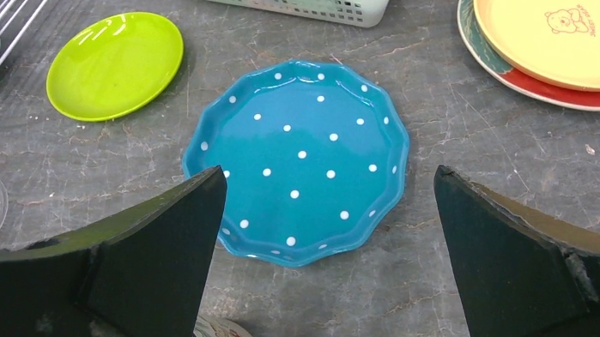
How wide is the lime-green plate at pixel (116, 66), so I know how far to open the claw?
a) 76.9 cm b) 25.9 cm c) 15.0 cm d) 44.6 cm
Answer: c
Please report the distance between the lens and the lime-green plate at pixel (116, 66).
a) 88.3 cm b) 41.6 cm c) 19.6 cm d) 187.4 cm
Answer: b
